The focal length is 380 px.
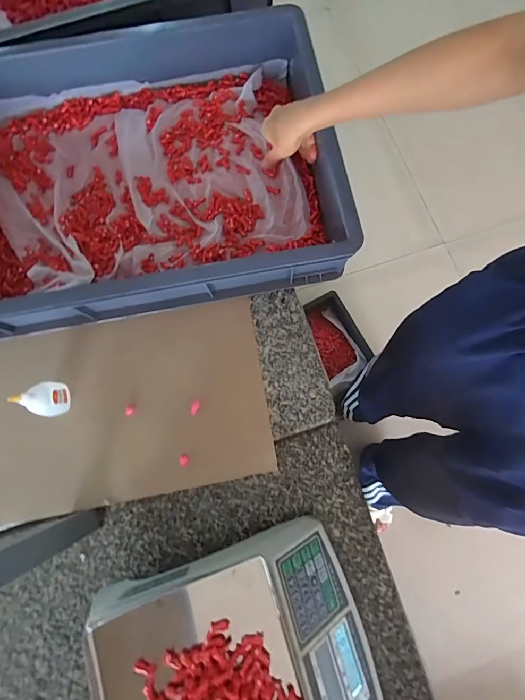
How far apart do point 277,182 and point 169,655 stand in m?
0.61

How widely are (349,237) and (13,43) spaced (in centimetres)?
61.2

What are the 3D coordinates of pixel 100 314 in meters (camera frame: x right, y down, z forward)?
(-0.244, -0.061, 0.584)

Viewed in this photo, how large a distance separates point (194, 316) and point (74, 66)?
1.506 feet

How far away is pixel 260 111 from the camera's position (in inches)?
24.03

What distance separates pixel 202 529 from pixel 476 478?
0.39 metres

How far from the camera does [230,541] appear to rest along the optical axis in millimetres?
566

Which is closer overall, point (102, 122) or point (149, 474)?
point (149, 474)

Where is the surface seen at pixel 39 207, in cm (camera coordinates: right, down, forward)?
(-35.6, -23.4, 59.7)

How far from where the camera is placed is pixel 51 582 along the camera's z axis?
0.57 metres

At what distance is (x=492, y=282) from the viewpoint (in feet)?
1.36

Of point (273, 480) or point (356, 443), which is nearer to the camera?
point (273, 480)

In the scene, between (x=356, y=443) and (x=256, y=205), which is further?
(x=356, y=443)

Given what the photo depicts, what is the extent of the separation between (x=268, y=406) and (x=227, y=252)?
0.24 metres

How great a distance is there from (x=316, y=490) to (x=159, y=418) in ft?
0.81

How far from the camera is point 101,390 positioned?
0.58 metres

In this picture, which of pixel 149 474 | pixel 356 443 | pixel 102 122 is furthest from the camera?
pixel 356 443

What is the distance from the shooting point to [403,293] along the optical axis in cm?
139.5

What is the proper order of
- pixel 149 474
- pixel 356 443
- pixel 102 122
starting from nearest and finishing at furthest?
pixel 149 474 < pixel 102 122 < pixel 356 443

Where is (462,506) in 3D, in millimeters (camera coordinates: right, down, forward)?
(326, 245, 647)

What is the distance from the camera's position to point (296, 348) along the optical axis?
57.8cm

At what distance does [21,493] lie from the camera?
0.57 meters

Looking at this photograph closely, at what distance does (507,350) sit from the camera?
38.9cm
